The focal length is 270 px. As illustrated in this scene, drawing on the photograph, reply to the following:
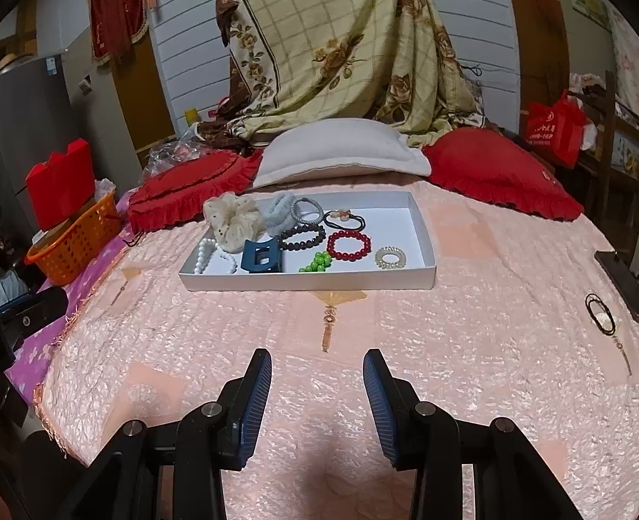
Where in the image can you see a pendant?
(600, 313)

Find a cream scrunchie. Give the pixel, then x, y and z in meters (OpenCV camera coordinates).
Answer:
(232, 218), at (-0.143, -0.069, 0.432)

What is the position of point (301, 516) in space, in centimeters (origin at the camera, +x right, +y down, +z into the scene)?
(-1.2, 18.6, 13.4)

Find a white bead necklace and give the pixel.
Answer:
(204, 256)

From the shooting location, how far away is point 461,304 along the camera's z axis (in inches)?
10.90

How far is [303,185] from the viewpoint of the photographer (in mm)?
597

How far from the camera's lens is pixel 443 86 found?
0.853 metres

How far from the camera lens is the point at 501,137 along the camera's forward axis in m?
0.513

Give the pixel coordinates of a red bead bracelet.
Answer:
[349, 243]

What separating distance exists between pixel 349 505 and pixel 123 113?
185.9cm

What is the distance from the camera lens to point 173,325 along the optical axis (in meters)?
0.312

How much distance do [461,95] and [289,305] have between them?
1.096 metres

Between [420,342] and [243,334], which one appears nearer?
[420,342]

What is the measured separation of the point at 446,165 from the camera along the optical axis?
0.527m

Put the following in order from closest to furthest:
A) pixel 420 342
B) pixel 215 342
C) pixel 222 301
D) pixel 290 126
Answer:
pixel 420 342
pixel 215 342
pixel 222 301
pixel 290 126

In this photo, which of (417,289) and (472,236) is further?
(472,236)

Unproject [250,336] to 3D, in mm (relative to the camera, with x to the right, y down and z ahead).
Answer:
(-76, 83, 284)

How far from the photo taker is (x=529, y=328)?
0.757 ft

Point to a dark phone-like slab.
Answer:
(625, 287)

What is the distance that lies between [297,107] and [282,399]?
1.068m

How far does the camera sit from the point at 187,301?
0.344 meters

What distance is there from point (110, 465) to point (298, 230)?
40.2 cm

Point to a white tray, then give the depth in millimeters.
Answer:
[423, 239], 355 millimeters
